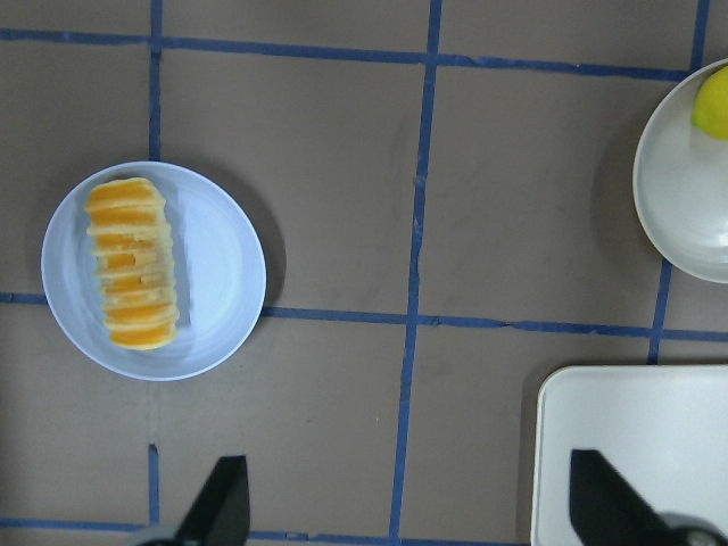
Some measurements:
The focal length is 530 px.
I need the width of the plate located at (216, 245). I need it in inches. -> 7.9
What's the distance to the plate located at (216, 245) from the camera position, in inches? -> 19.4
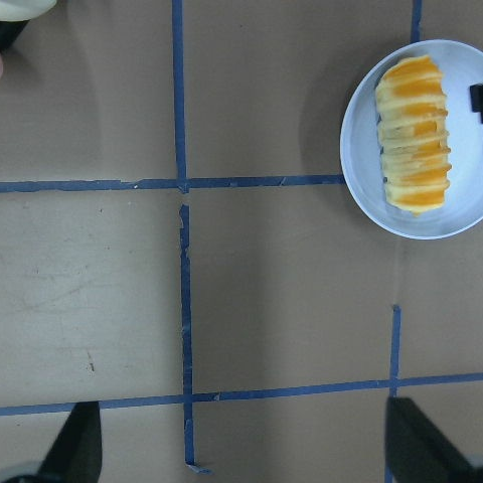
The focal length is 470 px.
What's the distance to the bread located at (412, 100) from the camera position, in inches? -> 17.5
